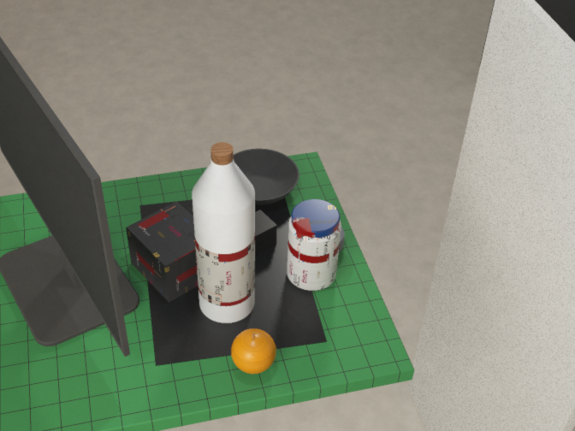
The z-distance from the camera to the box at 165,250 is 4.1ft.
Between the bottle at 224,238 and the point at 571,420, the one closer to the camera is the bottle at 224,238.
From the camera's viewpoint, the farther of the monitor at 57,203 and the point at 15,187 is the point at 15,187.
As for the point at 327,417 and the jar at 313,245, the farther away is the point at 327,417.
The photo places the point at 133,214 at a depth of 4.7ft.
